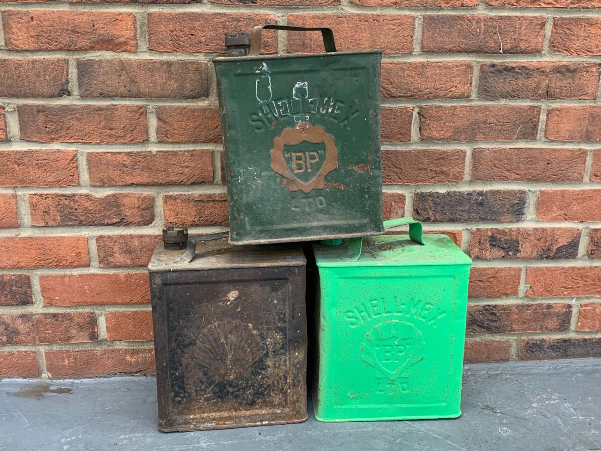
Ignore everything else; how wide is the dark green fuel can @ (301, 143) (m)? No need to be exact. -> 0.2
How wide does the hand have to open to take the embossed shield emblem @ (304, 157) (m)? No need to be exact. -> 0.1
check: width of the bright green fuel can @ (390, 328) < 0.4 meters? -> yes
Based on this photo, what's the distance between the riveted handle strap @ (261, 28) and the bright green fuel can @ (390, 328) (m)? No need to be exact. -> 0.5
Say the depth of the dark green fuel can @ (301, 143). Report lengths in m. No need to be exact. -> 1.2
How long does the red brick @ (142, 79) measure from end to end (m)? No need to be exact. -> 0.2
